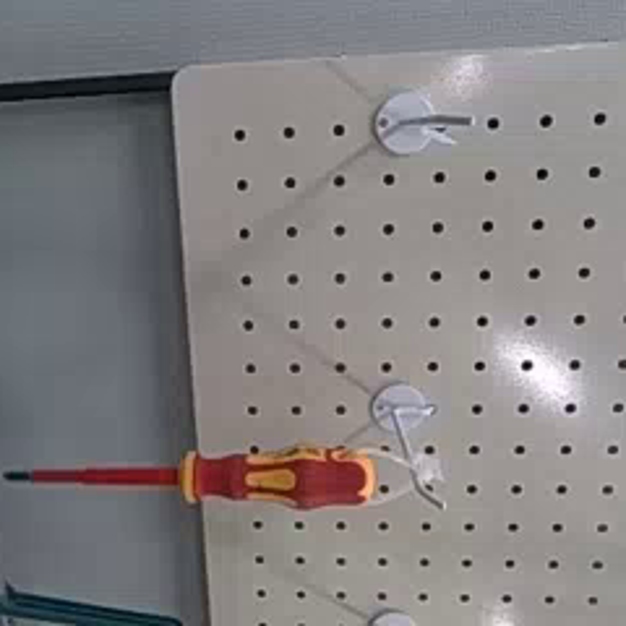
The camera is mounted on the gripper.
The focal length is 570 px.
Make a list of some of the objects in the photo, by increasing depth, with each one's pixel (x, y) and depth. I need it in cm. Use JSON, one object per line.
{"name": "orange handled tool", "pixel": [298, 476], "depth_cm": 28.6}
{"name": "white pegboard hook", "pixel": [408, 123], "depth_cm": 31.4}
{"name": "white pegboard hook", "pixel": [397, 408], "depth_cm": 36.1}

